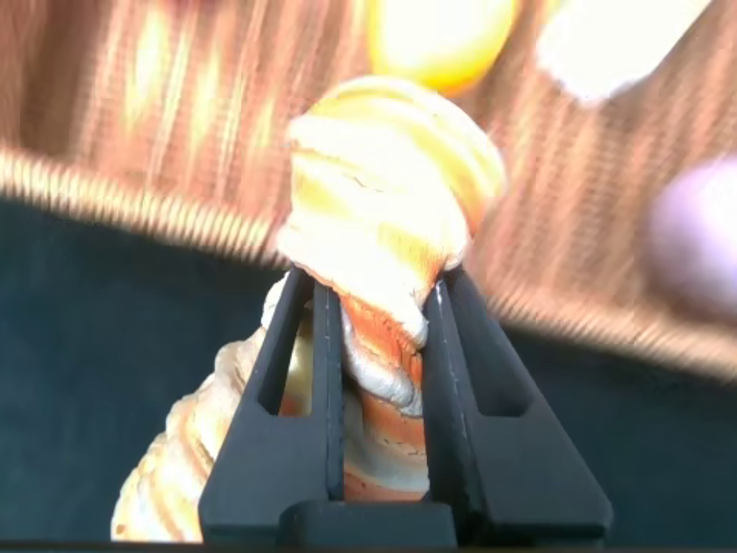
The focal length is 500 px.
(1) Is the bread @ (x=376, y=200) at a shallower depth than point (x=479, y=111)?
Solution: yes
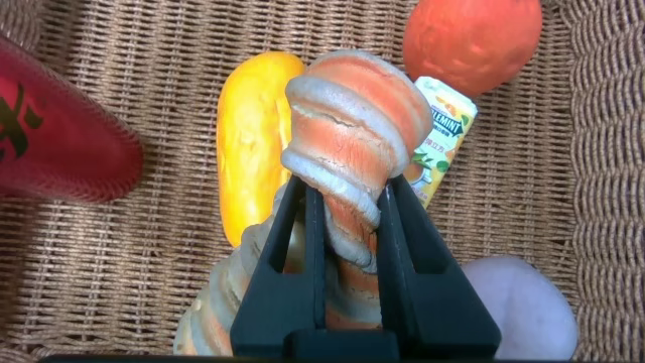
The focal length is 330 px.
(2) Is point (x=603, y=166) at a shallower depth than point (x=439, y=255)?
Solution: no
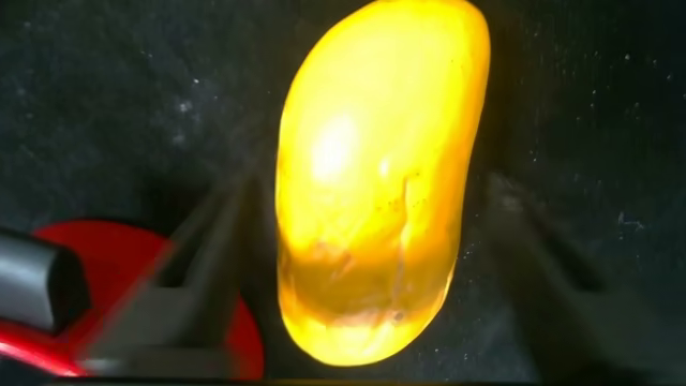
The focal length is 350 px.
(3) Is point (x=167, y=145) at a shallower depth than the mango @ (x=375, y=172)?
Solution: no
